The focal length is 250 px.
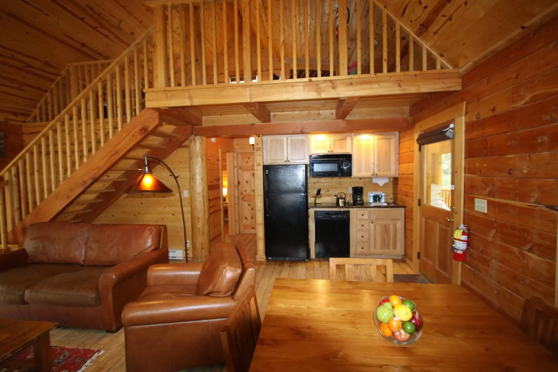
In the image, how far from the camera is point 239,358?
40.4 inches

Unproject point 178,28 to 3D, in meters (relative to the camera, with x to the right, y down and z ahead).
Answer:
(-1.34, -2.11, 3.30)

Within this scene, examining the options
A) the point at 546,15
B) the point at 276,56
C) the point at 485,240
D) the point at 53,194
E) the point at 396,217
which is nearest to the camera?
the point at 546,15

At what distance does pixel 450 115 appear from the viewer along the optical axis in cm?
263

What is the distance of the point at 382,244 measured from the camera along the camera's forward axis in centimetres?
400

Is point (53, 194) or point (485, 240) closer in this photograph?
point (485, 240)

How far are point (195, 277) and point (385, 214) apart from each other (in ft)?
9.91

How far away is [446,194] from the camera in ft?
9.32

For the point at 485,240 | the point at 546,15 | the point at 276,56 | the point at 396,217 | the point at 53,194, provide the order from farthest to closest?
the point at 276,56
the point at 396,217
the point at 53,194
the point at 485,240
the point at 546,15

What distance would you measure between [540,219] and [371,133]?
2632 millimetres

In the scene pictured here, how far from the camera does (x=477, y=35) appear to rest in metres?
2.01

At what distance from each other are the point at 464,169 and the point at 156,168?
4.48m

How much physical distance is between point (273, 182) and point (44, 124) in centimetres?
426

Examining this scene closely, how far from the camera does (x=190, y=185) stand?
4.29 metres

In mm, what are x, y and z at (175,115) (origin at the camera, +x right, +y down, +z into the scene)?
(-1368, -936, 3268)

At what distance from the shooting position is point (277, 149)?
4.02 metres

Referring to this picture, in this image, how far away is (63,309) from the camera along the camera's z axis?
2.29 m

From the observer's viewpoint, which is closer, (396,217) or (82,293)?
(82,293)

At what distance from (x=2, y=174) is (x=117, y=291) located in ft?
7.75

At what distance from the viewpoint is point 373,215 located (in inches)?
157

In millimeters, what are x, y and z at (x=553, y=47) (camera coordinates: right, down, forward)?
(1743, -880, 1570)

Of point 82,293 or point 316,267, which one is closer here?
point 82,293

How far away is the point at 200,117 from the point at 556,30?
13.0ft
